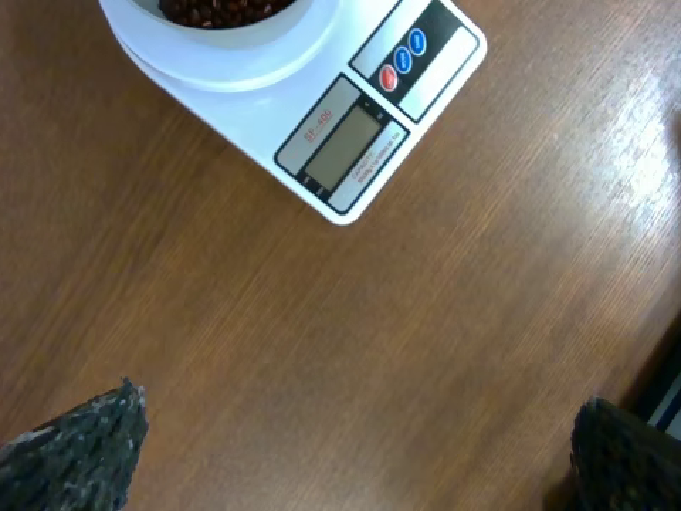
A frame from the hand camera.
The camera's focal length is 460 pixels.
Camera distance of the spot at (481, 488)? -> 29.9 cm
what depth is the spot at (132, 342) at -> 29.9 cm
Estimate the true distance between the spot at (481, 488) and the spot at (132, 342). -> 24.6 cm
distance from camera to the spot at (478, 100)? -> 30.0 cm
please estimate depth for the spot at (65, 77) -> 30.0 cm
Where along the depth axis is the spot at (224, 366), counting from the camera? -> 29.9 cm
